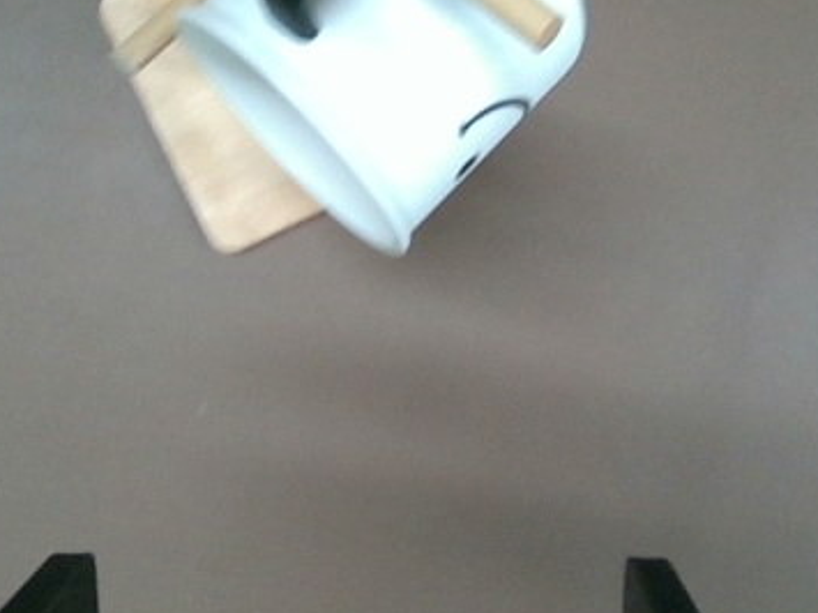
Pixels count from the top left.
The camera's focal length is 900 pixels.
Starting from the current fingertip position, how should the arm move in the gripper frame to reach the cup at (406, 61) (m)? No need to be exact. Reply in plain English.
=> Shift 0.01 m right, 0.11 m up and 0.08 m forward.
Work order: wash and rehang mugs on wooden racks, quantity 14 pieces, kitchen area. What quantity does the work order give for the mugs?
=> The work order gives a quantity of 14 pieces.
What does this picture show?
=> A white mug with black markings lies tilted against a light wooden rack with pegs on a plain brownish-grey surface, with two dark gripper tips at the bottom corners.
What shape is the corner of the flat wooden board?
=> Rounded
What planar nudge makes the fingers point straight at the point at (215, 155) (m)? No need to be exact. Reply in plain English.
=> Translate 0.10 m left and 0.10 m up.
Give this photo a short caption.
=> White mug on a wooden rack
